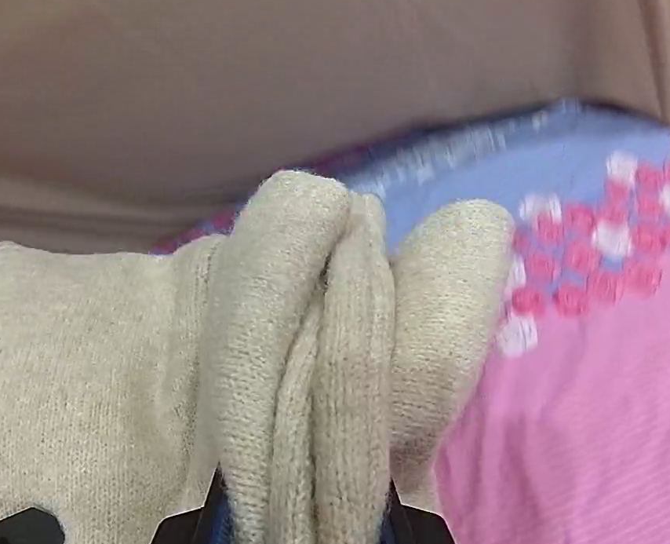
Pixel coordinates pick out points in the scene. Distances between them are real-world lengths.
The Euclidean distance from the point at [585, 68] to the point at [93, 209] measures 55.7 centimetres.
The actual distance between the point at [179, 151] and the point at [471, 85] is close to 29.9 centimetres.
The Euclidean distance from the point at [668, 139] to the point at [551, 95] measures 13.4 centimetres.
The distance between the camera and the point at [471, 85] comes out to 44.9 centimetres.
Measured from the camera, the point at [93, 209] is 52.2 centimetres away.
